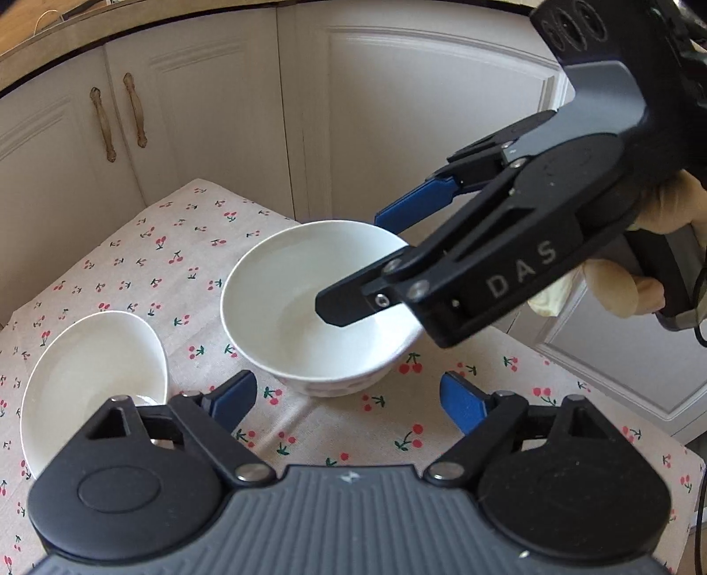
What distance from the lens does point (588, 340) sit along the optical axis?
0.537 meters

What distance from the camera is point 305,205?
862mm

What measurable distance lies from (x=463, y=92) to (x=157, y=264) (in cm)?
49.4

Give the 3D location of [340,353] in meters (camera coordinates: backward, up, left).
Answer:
(-0.198, -0.033, 0.006)

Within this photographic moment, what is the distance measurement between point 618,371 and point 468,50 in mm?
678

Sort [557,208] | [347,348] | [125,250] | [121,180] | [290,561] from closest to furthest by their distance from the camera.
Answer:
[290,561], [557,208], [347,348], [125,250], [121,180]

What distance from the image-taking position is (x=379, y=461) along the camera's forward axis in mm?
156

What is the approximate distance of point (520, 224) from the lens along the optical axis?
7.2 centimetres

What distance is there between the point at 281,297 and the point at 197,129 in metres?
0.525

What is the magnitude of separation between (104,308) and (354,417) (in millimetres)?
224

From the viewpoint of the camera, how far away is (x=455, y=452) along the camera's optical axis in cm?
6.7

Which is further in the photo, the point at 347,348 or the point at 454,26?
the point at 454,26

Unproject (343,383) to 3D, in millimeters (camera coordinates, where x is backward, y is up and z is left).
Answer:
(-139, -37, 3)

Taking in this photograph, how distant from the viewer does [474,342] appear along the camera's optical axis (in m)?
0.202

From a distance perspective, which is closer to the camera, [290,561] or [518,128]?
[290,561]

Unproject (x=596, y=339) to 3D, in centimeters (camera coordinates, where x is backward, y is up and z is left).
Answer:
(-52.2, -8.2, -49.2)

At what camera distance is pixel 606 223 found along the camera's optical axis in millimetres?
64

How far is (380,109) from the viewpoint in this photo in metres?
0.547

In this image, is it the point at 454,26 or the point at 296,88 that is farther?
the point at 296,88

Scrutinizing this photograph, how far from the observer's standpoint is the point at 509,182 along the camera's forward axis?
96 millimetres

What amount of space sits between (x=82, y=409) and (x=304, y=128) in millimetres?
715

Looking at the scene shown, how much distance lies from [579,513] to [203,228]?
0.324 m

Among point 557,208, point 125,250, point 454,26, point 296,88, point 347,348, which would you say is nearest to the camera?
point 557,208
